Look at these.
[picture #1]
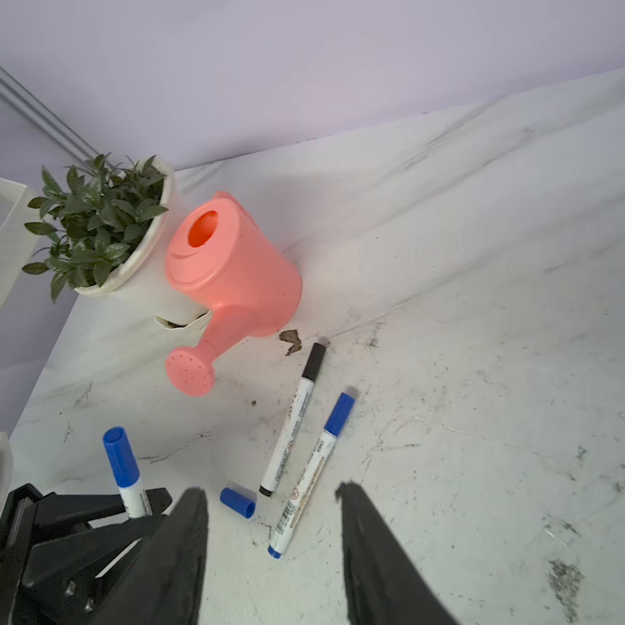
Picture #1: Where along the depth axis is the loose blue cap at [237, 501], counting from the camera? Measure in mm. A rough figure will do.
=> Approx. 325 millimetres
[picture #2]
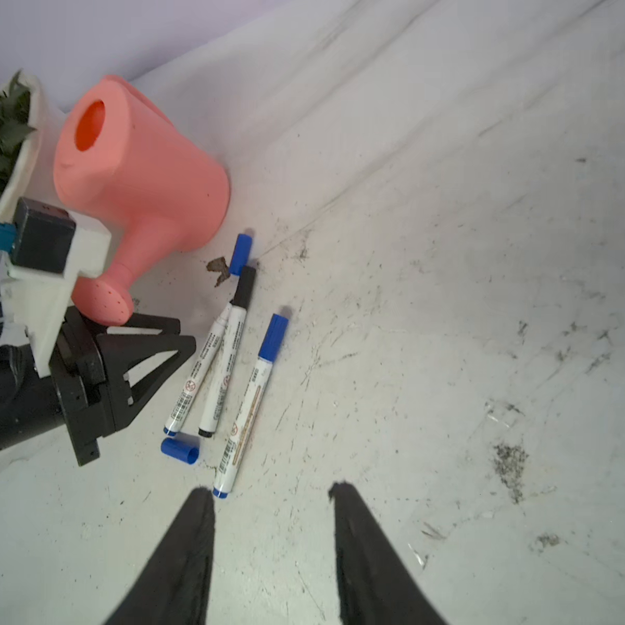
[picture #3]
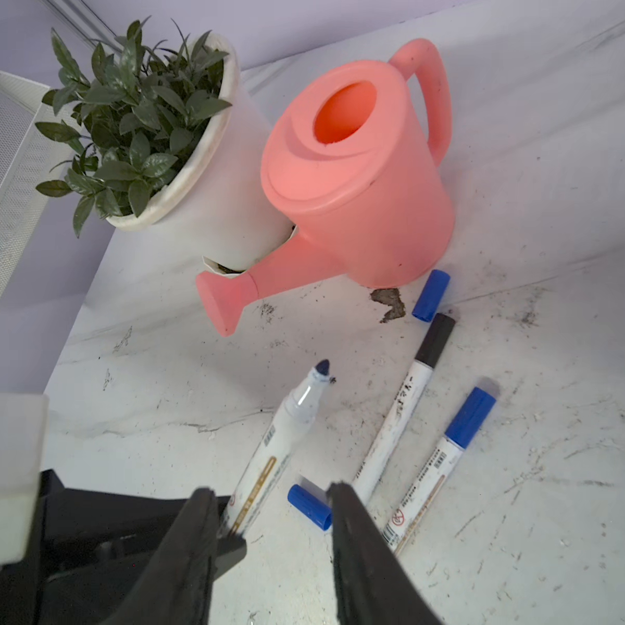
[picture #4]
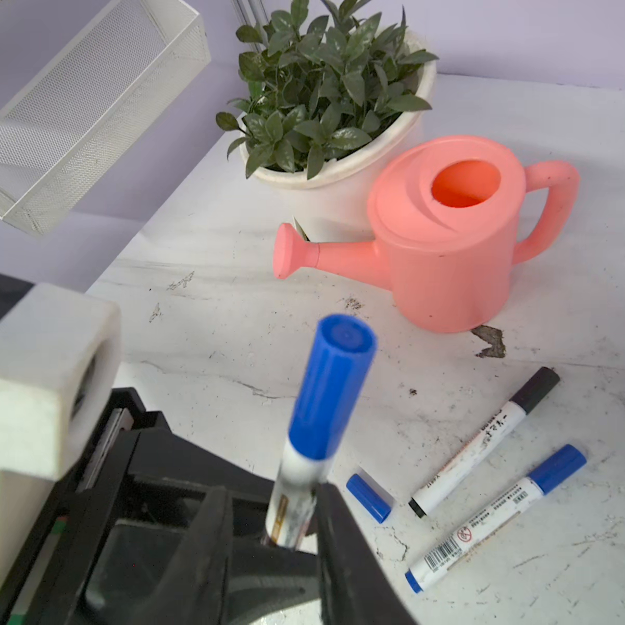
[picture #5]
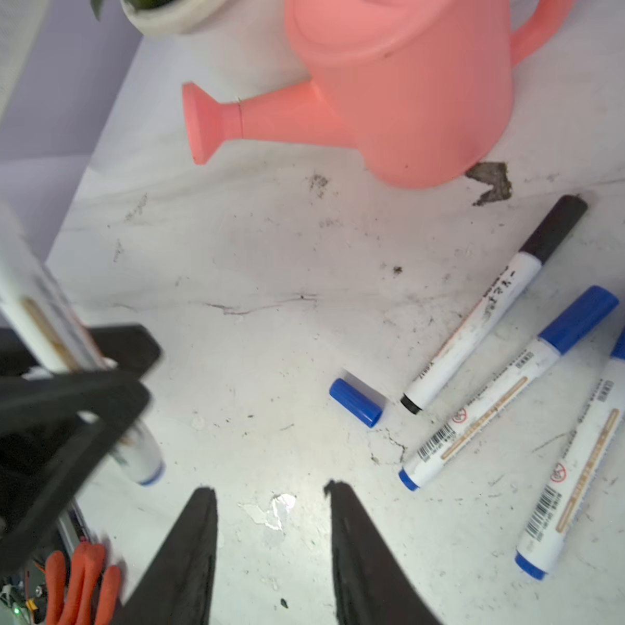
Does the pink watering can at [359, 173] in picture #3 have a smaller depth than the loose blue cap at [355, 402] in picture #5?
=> Yes
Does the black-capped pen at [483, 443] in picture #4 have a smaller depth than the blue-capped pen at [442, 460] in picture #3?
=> No
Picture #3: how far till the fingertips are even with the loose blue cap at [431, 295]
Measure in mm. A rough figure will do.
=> Approx. 160 millimetres
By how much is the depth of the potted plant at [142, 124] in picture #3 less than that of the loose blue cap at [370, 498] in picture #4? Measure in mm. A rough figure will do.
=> 35 millimetres
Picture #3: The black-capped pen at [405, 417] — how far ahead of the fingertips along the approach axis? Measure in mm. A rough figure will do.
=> Approx. 114 millimetres
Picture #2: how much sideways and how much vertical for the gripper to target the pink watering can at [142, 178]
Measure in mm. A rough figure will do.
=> Left 92 millimetres; up 47 millimetres
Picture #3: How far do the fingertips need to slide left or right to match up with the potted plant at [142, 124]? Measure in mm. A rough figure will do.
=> Left 81 millimetres
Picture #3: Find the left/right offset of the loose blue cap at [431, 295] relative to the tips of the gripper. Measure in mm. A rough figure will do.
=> Right 117 millimetres
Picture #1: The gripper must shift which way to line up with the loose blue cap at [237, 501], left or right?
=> Left
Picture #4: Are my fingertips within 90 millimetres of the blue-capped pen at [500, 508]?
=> No
